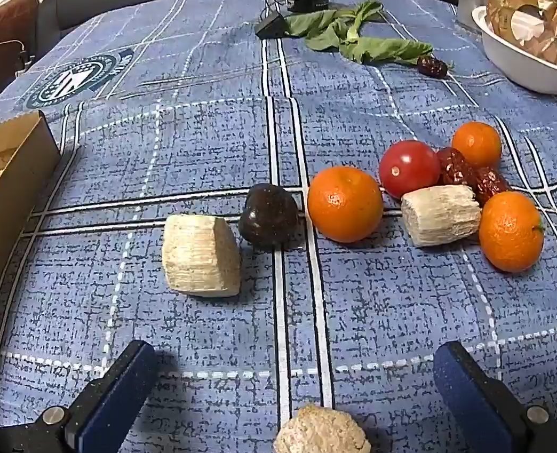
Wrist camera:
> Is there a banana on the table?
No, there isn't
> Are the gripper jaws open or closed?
Open
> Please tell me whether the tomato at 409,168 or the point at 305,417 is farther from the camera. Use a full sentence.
Of the pair the tomato at 409,168 and the point at 305,417, the one farther out is the tomato at 409,168.
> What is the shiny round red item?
Tomato
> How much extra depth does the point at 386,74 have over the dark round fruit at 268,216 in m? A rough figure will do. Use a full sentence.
Behind the dark round fruit at 268,216, at a greater camera distance, sits the point at 386,74, by 0.08 metres.
